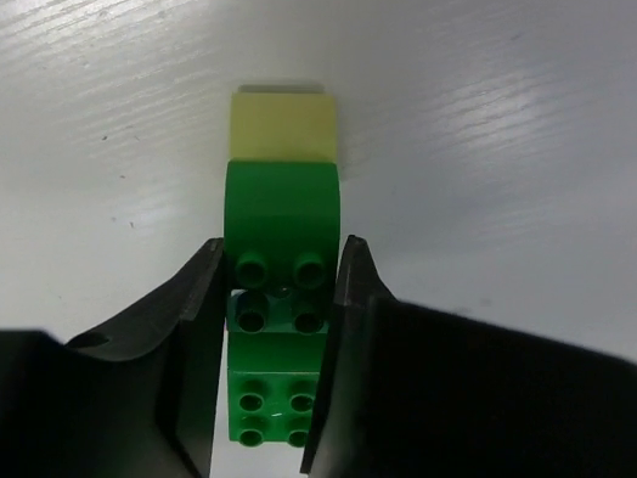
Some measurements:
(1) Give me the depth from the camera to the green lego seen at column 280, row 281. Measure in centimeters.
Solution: It's 13.4 centimeters away.
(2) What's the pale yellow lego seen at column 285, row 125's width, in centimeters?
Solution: 2.2 centimeters
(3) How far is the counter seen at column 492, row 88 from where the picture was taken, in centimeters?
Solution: Estimated at 15.2 centimeters.
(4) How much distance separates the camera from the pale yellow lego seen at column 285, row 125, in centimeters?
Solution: I'd say 14.3 centimeters.
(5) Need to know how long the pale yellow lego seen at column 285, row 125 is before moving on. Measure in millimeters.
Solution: I'd guess 32 millimeters.
